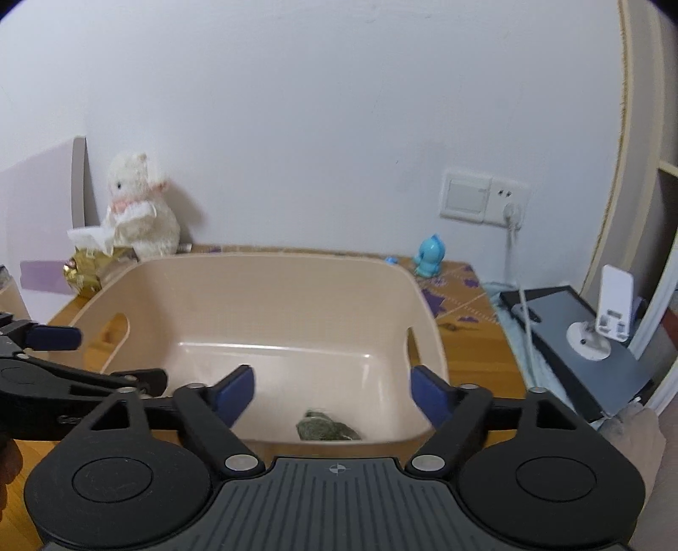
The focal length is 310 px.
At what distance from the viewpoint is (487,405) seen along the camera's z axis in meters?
0.08

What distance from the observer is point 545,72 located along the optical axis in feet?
1.21

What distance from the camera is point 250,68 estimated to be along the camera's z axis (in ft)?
1.44

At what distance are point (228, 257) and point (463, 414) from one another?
0.29 metres

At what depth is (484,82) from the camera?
16.12 inches

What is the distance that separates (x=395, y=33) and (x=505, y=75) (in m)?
0.20

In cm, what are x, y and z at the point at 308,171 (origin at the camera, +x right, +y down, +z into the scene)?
(-4.7, -22.7, 54.1)

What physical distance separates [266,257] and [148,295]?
0.15m

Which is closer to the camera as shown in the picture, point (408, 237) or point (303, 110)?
point (303, 110)

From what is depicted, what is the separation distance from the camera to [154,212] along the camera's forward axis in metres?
0.50

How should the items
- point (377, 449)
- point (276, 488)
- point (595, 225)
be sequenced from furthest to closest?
point (595, 225) > point (377, 449) > point (276, 488)

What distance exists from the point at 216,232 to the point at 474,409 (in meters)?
0.64

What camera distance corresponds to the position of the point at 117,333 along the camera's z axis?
38.3cm

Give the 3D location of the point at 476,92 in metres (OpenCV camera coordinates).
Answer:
(0.245, -0.355, 0.423)

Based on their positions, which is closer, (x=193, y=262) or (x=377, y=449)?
(x=377, y=449)

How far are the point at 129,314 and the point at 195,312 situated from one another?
0.269ft

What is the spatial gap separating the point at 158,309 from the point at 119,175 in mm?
327

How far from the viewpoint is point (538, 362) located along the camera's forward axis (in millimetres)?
436

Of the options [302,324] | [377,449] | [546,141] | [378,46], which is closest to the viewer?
[377,449]

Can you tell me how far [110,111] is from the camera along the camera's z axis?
47.6 cm

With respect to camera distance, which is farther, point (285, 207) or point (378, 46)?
point (285, 207)

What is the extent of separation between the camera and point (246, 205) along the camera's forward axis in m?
0.59

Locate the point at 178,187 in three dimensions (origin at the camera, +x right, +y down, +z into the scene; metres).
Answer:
(-0.323, -0.228, 0.574)
